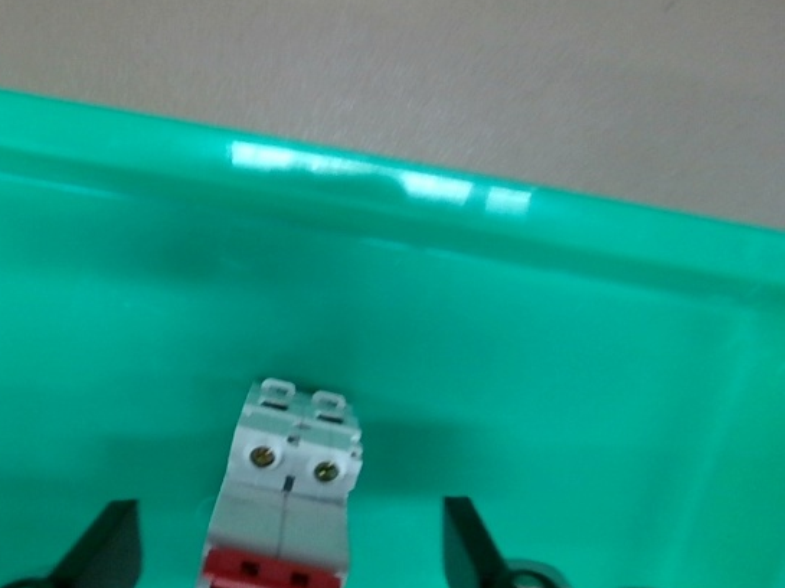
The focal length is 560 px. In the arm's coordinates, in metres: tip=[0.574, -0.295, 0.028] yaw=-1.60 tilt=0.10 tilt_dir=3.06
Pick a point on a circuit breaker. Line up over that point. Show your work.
Circuit breaker: at (284, 536)
Spot straight below the gripper: (290, 512)
Gap right in the image ≈ 0.001 m
Gap up in the image ≈ 0.011 m (as if seen from straight overhead; perspective puts the point's pixel below the landing spot)
Image right, in the arm's axes = (cos(yaw), sin(yaw)) = (cos(-1.60), sin(-1.60)) = (-0.029, -1.000)
Image up, in the arm's axes = (-sin(yaw), cos(yaw)) = (1.000, -0.029)
Move = gap right * image right + gap up * image up = 0.001 * (-0.029, -1.000) + 0.011 * (1.000, -0.029) = (0.011, -0.001) m
Goal = tip + move = (0.574, -0.295) + (0.011, -0.001) = (0.585, -0.296) m
Length of the move = sqrt(0.011^2 + (-0.001)^2) = 0.011 m
Already lined up (within 0.02 m)? 0.011 < 0.02, so yes
